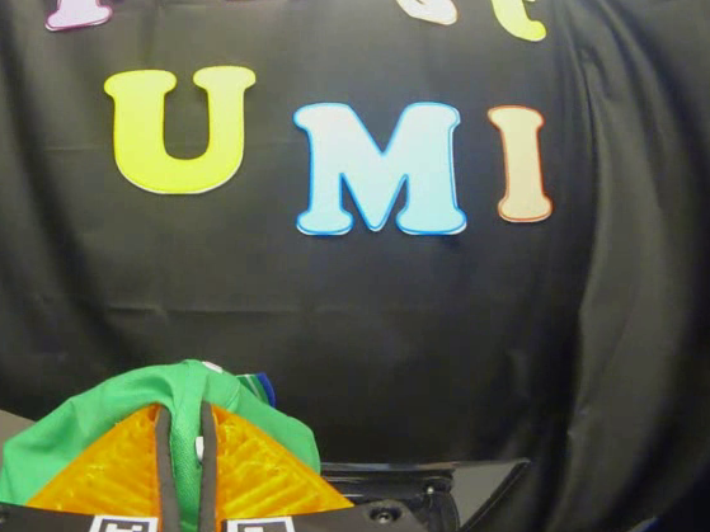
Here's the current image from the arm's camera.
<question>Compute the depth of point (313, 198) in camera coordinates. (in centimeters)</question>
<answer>84.7 centimeters.</answer>
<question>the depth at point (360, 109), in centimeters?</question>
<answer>82.8 centimeters.</answer>
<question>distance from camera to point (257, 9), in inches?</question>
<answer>29.7 inches.</answer>
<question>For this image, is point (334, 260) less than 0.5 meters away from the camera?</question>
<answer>No.</answer>
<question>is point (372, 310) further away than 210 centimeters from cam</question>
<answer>No.</answer>
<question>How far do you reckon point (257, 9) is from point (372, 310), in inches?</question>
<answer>31.8 inches.</answer>
